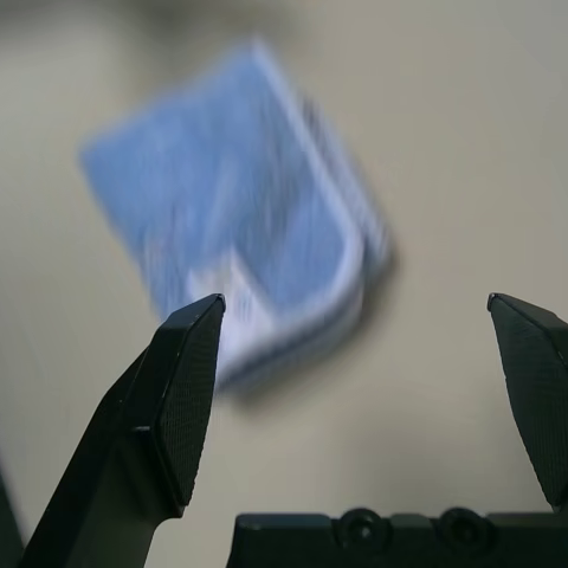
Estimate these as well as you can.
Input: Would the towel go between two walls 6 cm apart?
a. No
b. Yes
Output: a.
